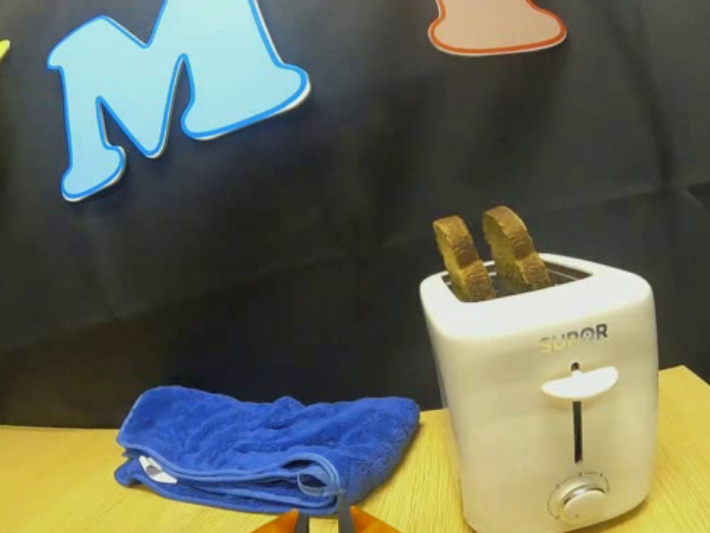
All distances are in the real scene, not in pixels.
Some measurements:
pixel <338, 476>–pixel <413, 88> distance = 16 in
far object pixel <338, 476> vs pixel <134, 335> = pixel <134, 335>
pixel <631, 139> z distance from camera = 15 in
